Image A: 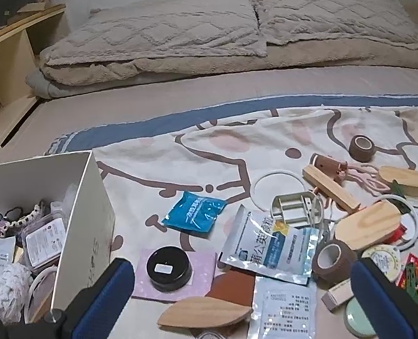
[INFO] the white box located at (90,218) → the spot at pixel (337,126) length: 14 inches.
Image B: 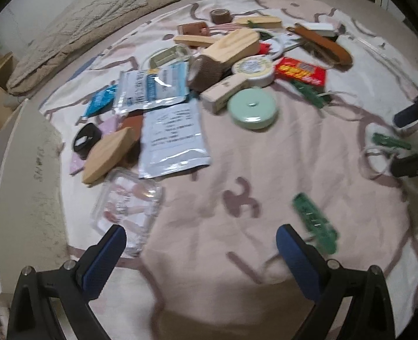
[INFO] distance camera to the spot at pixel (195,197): 6 inches.
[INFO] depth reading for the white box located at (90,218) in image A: 9 inches.
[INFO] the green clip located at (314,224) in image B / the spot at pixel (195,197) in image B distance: 4 inches.
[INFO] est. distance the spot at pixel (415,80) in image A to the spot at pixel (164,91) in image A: 26 inches.
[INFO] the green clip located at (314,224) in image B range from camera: 4 inches.
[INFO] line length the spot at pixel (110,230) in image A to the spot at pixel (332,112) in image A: 14 inches.
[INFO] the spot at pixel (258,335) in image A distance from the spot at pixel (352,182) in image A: 9 inches.
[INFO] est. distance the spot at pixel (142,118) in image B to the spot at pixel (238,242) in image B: 6 inches.
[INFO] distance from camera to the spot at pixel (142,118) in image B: 7 inches.
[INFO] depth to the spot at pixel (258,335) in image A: 7 inches.
